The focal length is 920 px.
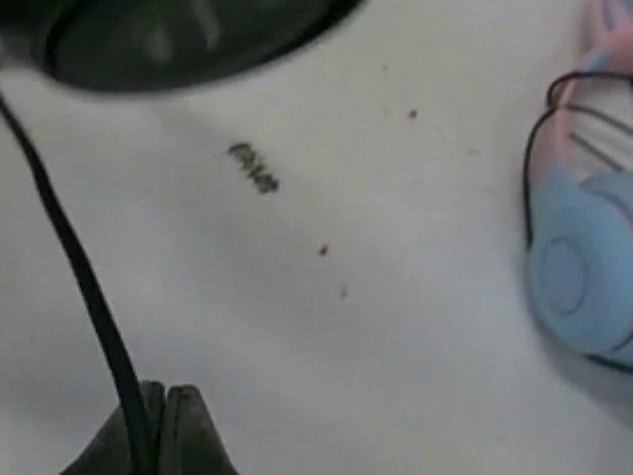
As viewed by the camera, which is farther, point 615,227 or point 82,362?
point 615,227

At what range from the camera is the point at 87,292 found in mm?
361

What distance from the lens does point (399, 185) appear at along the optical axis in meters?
0.439

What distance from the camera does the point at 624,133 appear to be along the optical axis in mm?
493

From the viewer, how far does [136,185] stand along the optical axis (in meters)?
0.394

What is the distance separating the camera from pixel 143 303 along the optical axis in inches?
14.71

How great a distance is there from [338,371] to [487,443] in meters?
0.072

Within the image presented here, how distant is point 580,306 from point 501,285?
0.050m

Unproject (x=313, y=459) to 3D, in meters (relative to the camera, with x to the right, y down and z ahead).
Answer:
(-0.002, 0.091, 0.372)

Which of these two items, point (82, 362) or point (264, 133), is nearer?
point (82, 362)

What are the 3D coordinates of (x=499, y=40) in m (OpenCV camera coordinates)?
(0.093, -0.101, 0.494)

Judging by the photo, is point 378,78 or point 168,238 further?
point 378,78

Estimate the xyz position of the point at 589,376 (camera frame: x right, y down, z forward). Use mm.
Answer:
(123, 64, 432)

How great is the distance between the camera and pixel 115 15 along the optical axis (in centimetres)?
17.0

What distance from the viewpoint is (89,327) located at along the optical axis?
0.362 meters

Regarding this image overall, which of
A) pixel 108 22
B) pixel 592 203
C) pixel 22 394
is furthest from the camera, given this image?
pixel 592 203

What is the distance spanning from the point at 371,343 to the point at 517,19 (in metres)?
0.206

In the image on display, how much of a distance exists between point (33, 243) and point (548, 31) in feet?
0.973

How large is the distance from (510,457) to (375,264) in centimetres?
10.2

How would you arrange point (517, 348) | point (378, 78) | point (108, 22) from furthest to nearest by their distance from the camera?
point (378, 78)
point (517, 348)
point (108, 22)

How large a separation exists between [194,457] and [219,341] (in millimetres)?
274

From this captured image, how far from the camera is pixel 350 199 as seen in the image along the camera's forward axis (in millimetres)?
427

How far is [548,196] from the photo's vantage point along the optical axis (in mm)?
420
